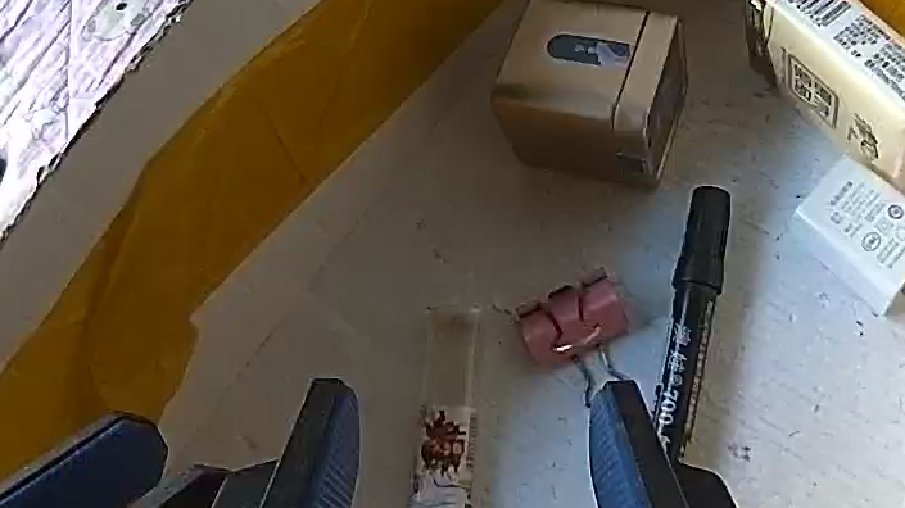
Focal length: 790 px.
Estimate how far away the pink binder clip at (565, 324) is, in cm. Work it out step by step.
Actual size ≈ 3.4 cm
Endpoints: (522, 345), (622, 298)
Size in pixels = sqrt((622 - 522)^2 + (345 - 298)^2) = 110 px
Depth = focal length * actual size / size in pixels = 790 * 3.4 / 110 = 24.4 cm
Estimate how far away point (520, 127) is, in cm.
25.7
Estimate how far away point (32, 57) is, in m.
0.413
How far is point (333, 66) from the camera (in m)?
0.247
